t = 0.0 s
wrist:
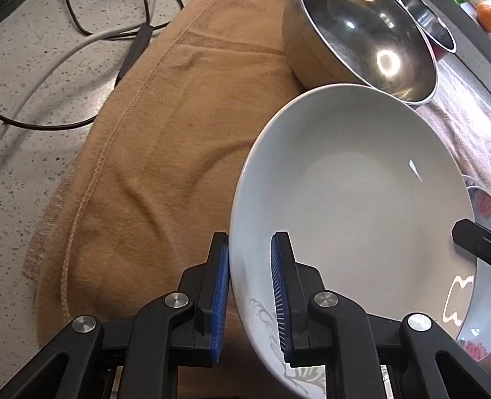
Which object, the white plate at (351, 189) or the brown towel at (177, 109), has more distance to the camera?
the brown towel
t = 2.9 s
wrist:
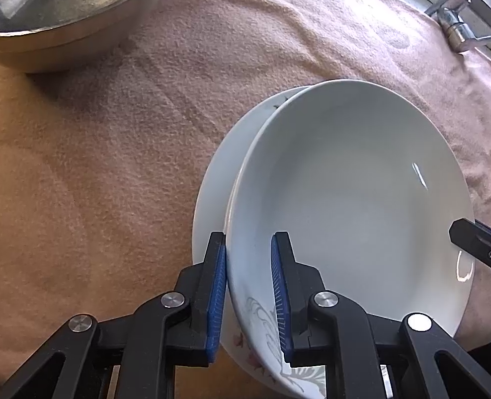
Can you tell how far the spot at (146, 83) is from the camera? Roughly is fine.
18 cm
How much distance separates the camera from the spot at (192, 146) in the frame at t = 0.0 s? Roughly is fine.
20 cm
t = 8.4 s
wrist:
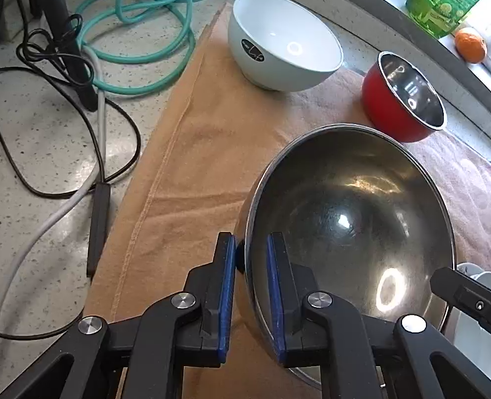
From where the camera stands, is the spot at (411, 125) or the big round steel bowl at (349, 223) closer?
the big round steel bowl at (349, 223)
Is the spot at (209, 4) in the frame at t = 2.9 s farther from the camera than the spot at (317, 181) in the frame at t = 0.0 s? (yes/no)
yes
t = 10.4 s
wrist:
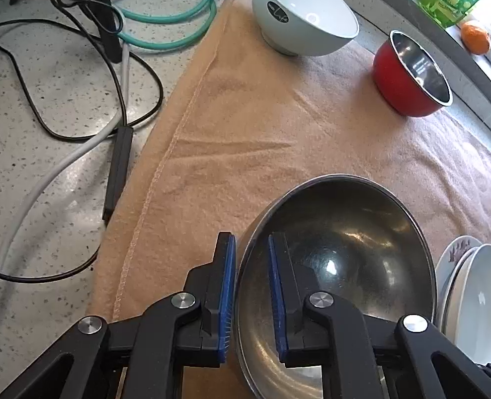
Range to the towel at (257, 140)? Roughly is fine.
23 cm
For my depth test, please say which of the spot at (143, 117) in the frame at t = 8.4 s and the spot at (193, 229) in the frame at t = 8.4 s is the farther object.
the spot at (143, 117) in the frame at t = 8.4 s
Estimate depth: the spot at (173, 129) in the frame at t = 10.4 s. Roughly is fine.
20 cm
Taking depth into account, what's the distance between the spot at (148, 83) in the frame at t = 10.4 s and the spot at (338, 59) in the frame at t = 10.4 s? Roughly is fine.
21 cm
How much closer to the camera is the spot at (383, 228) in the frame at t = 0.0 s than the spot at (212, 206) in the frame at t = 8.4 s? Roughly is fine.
4 cm
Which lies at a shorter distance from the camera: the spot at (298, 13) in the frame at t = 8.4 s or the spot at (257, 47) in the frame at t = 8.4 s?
the spot at (257, 47) in the frame at t = 8.4 s
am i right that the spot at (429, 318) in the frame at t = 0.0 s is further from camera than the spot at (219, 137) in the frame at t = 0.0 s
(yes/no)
no
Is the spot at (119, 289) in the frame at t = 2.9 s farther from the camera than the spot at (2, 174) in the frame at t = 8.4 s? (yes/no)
no
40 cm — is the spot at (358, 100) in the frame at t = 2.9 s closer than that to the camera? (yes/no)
yes
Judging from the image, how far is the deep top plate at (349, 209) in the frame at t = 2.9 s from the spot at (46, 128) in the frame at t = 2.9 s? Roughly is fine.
18 cm
